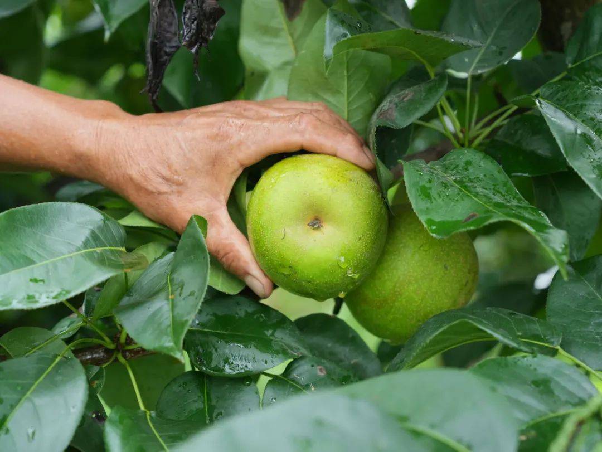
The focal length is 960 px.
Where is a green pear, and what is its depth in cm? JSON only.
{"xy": [316, 225], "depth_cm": 51.0}
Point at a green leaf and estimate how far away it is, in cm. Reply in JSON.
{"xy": [475, 331], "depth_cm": 46.8}
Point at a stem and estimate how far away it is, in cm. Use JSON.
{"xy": [467, 110], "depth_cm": 58.6}
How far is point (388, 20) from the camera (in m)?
0.59
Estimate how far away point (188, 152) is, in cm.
55.1
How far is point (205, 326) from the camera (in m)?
0.53
